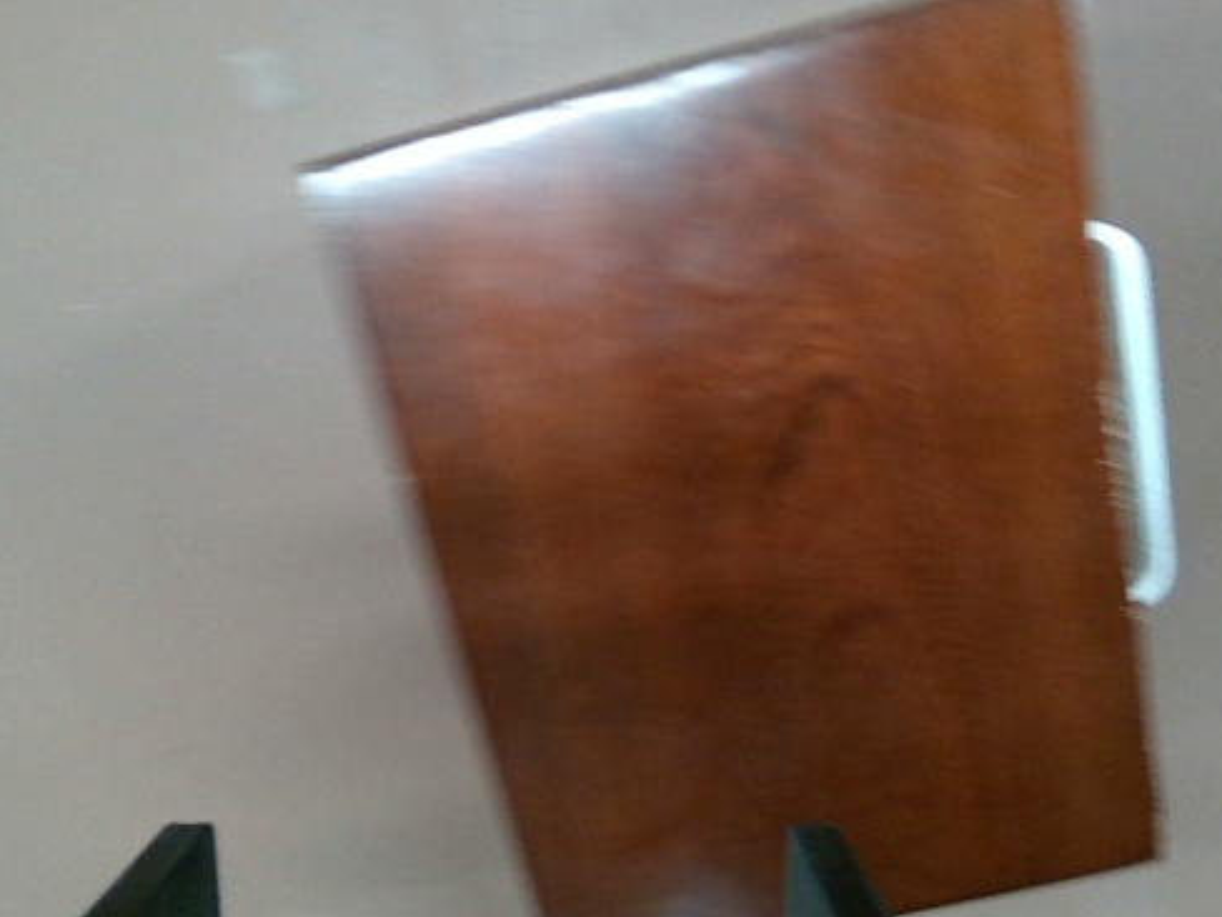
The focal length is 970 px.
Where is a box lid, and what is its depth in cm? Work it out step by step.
Pixel: (762, 474)
Opposite edges: (678, 61), (907, 913)
Size in the image = √((907 − 678)² + (913 − 61)²) = 882 px
Physical size ≈ 34.3 cm
Distance = focal length × physical size / size in the image = 970 × 34.3 / 882 = 37.7 cm
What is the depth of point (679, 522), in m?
0.357
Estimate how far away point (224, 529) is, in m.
0.576
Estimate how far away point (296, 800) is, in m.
0.625
